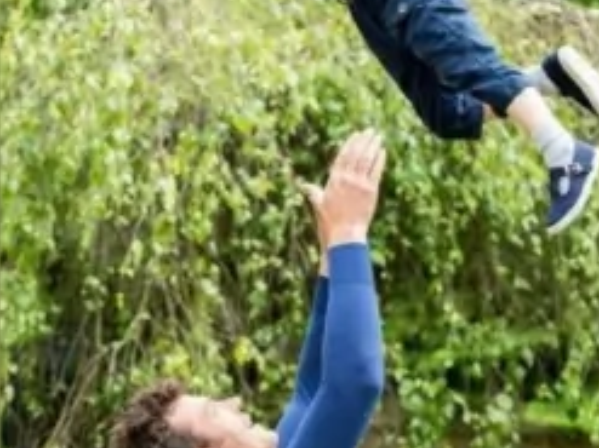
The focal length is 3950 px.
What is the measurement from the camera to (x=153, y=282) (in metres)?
4.97

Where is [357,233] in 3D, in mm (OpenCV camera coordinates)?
(72, 12, 4867)

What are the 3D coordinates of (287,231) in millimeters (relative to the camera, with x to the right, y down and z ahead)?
(-15, 9, 4981)

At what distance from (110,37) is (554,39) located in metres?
0.58

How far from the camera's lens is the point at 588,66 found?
5053mm

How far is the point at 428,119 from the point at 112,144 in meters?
0.41

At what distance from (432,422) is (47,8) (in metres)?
0.72

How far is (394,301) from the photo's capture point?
5.07m

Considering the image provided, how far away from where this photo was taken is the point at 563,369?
16.9 feet

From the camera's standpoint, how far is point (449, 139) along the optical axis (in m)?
5.01

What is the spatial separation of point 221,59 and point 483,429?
23.3 inches

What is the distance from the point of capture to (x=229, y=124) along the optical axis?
501 cm

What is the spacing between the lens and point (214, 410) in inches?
193

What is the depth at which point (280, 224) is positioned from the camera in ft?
16.3

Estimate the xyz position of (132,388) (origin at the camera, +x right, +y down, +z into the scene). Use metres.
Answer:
(-0.21, 0.21, 4.97)

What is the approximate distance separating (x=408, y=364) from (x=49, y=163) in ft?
1.73

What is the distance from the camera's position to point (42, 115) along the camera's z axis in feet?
16.0

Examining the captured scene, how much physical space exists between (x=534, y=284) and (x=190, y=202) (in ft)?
1.61
